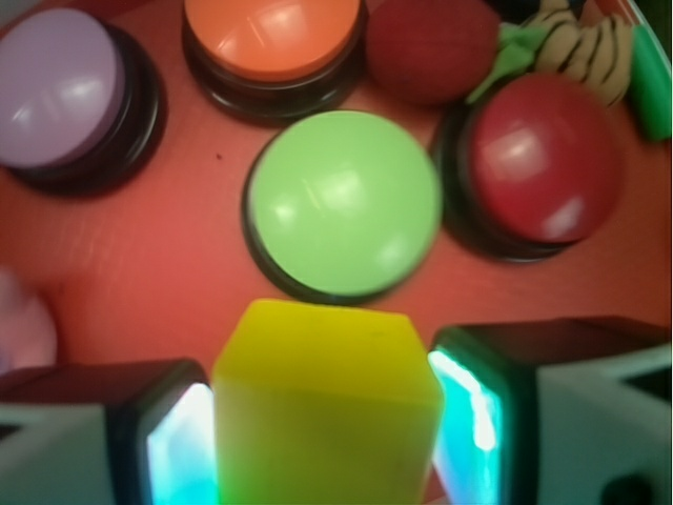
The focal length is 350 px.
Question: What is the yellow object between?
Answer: It is between the two jaws of the gripper.

Question: How far away from the viewer does the point at 271,130 sit?
Answer: 16.5 centimeters or so.

Question: Do you think the point at 657,102 or the light-green button located at 346,203 is closer to the camera?
Answer: The light-green button located at 346,203 is closer.

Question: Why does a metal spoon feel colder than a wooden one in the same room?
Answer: Metal conducts heat away from your hand faster than wood does.

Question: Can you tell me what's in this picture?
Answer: A gripper holds a blurry yellow object above a reddish surface with several colourful domed buttons and a few small toys.

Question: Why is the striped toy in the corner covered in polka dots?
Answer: It has dark stripes, not polka dots.

Question: Tell me: the point at 579,63 or the point at 647,66, which is nearer the camera?
Answer: That's the point at 579,63.

